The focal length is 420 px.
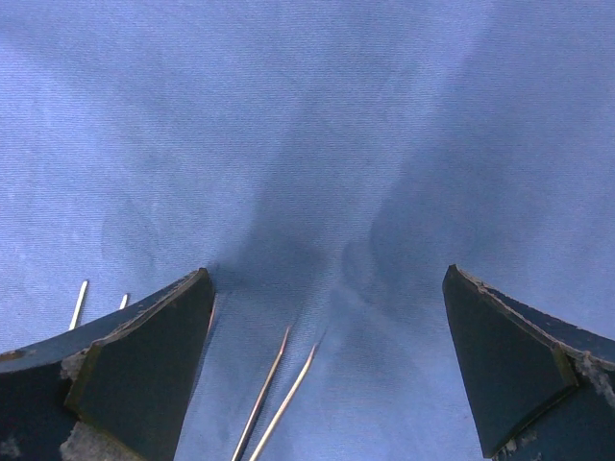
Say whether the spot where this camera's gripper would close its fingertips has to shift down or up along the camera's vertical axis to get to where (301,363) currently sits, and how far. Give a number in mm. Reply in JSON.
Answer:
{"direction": "down", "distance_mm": 35}

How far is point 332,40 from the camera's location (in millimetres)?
139

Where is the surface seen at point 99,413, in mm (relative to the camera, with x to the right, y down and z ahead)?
(-39, 34, 79)

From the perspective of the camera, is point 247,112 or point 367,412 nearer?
point 247,112

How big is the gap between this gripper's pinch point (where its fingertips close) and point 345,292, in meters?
0.01

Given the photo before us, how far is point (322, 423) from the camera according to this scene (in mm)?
168

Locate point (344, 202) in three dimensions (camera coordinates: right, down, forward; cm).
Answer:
(1.4, -1.0, 15.0)

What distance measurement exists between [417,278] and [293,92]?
81 millimetres

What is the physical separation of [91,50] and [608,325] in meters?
0.22

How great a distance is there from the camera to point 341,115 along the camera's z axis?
0.471 ft

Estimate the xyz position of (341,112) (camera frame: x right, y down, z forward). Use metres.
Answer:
(0.012, -0.041, 0.143)

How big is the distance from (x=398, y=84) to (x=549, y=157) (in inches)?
2.47

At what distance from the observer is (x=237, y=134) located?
0.474ft

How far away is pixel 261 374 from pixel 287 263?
1.81 inches

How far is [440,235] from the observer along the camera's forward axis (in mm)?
153

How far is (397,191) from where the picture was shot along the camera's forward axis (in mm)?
149

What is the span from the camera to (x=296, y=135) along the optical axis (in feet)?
0.48

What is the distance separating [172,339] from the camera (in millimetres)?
113

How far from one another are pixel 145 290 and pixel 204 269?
27 millimetres

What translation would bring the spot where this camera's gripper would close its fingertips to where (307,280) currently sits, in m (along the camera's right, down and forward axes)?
(-0.007, 0.002, 0.006)

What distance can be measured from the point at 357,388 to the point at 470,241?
0.240 feet

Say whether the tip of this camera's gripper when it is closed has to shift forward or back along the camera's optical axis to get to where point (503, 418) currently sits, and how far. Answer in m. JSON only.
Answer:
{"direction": "back", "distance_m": 0.053}

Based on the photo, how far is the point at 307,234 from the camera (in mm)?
152

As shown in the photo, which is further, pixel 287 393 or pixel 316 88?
pixel 287 393

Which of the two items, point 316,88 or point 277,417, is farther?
point 277,417
